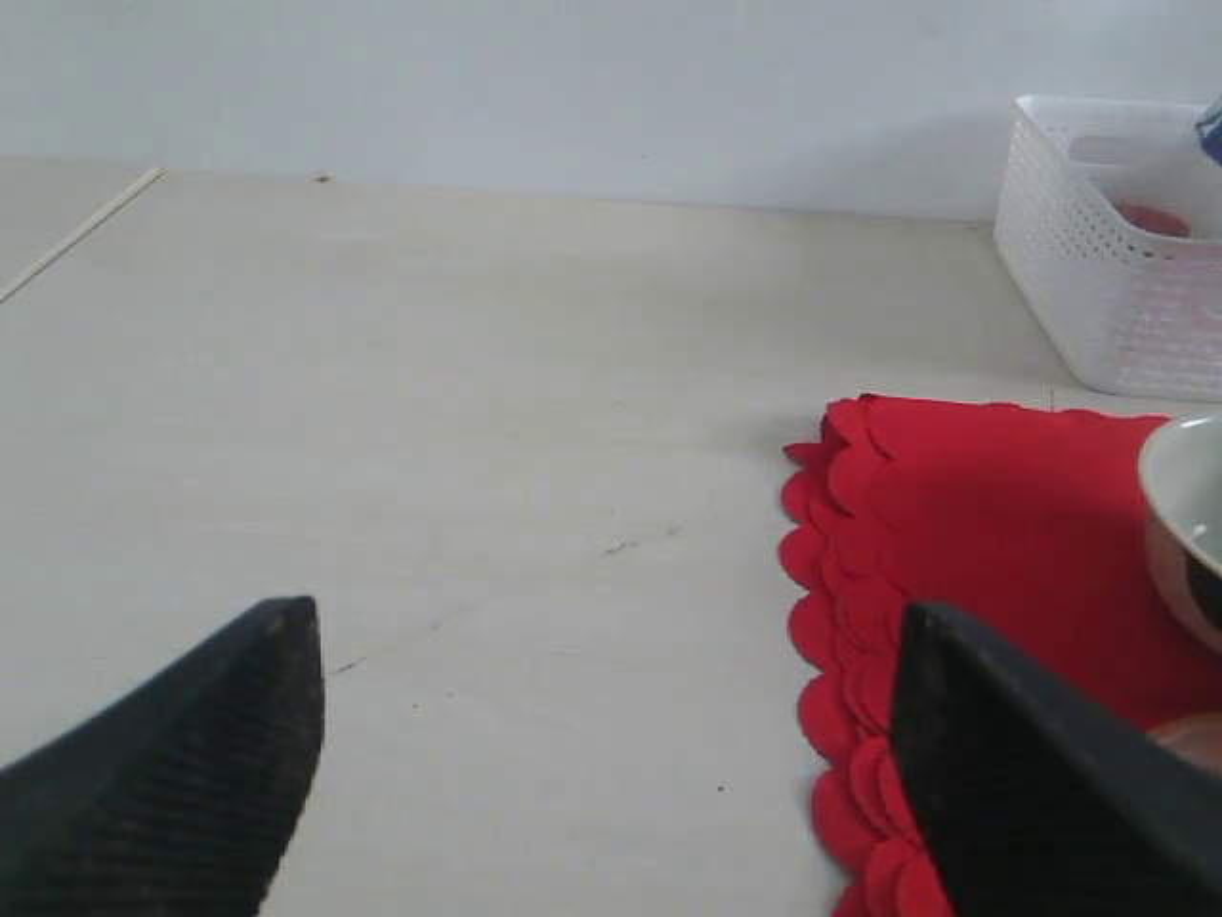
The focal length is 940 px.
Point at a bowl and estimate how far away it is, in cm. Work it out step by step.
Location: (1180, 453)
Endpoints: (1179, 421), (1179, 621)
Size in the image = 621 - 421 = 200 px
Real size ≈ 7.0 cm
Distance = focal length * real size / size in the image = 940 * 7.0 / 200 = 32.9 cm
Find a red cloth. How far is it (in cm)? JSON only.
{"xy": [999, 511], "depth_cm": 35.0}
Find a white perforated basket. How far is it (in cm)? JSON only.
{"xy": [1127, 297], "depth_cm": 41.7}
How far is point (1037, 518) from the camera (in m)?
0.349
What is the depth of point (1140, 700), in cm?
28.7
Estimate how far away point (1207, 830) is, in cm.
7.0
